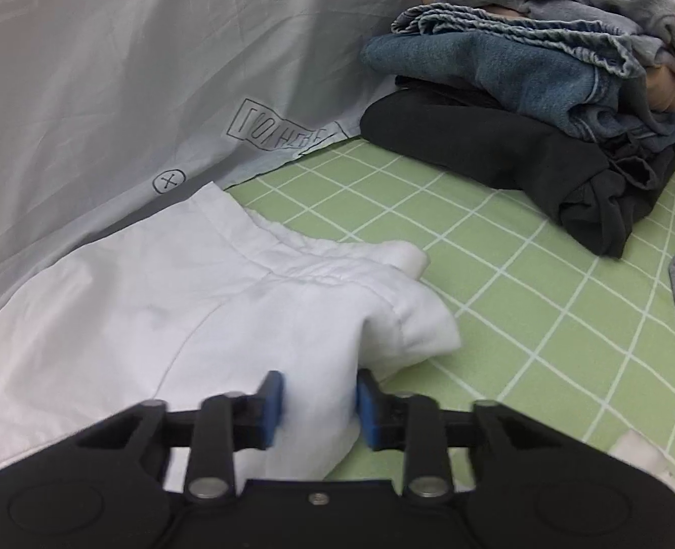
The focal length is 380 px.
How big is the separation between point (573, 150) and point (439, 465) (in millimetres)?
217

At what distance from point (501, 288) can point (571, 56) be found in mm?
154

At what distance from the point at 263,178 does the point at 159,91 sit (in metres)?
0.122

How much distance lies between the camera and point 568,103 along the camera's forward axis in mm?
178

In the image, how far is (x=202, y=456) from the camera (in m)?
0.063

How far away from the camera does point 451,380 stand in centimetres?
16.7

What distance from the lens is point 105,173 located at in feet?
0.866

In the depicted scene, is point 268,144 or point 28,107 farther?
point 268,144

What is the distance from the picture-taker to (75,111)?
22.2cm

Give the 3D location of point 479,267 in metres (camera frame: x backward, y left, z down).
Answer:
(-0.217, -0.085, -0.005)

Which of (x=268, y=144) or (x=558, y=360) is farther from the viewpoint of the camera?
(x=268, y=144)

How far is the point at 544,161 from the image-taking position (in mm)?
214

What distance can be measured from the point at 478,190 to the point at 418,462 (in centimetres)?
25.1

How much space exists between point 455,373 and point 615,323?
10.5cm

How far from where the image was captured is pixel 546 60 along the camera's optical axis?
7.15 inches

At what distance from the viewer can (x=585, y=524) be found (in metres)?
0.039

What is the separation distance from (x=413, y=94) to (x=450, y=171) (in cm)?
7.6

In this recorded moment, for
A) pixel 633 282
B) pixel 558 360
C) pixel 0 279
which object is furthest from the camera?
pixel 0 279

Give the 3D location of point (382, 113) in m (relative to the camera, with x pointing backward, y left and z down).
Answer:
(-0.312, -0.040, -0.142)

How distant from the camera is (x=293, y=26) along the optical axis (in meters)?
0.270

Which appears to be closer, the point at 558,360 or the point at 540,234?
the point at 558,360

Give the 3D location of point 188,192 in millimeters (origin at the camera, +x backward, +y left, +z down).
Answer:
(-307, 129, -73)

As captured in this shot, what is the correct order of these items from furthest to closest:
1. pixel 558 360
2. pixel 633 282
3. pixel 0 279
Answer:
pixel 0 279, pixel 633 282, pixel 558 360
